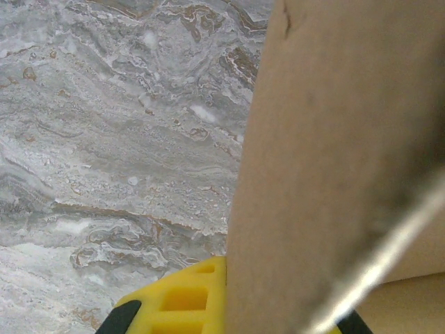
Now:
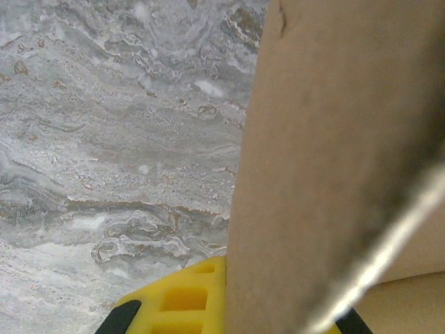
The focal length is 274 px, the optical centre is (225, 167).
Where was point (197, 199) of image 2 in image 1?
[180, 213]
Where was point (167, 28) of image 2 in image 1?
[171, 56]
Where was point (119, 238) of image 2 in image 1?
[100, 244]
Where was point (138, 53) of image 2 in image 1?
[142, 74]
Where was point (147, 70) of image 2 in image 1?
[148, 90]
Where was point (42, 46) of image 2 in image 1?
[54, 57]
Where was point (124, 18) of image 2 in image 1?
[133, 42]
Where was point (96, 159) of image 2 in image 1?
[89, 166]
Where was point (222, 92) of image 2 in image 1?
[214, 118]
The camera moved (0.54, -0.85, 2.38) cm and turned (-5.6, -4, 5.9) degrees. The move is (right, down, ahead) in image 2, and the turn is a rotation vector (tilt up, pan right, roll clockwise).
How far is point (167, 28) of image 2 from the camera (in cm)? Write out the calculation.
Match in image 1: (171, 56)
Lens distortion: small
With the camera's turn undone = (171, 56) rotated by (5.6, 4, -5.9) degrees = (176, 31)
Shift in x = 176 - 167 = 9 px, too small to triangulate
Depth ~ 29.8 cm
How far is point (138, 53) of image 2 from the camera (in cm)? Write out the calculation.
Match in image 1: (142, 74)
Lens distortion: small
With the camera's turn undone = (142, 74) rotated by (5.6, 4, -5.9) degrees = (149, 54)
Shift in x = 149 - 138 = 11 px
Pixels from centre = 149 - 225 = -76 px
Depth = (focal length * move right - pixels from centre * move ahead) / shift = (274 * 0.54 - (-76) * 2.38) / 11 = (147.96 - (-180.88)) / 11 = 328.84 / 11 = 29.9 cm
